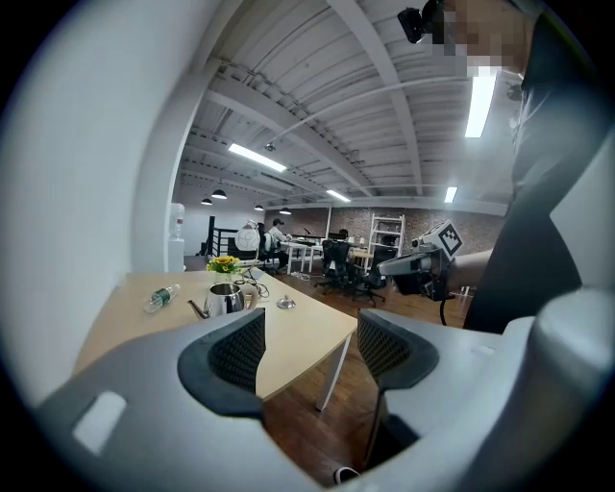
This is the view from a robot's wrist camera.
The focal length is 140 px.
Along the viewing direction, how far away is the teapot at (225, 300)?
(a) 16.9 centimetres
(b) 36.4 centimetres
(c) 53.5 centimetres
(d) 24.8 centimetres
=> b
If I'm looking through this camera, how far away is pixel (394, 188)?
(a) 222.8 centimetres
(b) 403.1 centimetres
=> b
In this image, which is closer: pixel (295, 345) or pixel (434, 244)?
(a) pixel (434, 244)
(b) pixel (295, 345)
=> a
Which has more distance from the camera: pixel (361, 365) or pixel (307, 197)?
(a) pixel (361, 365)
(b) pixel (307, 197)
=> b
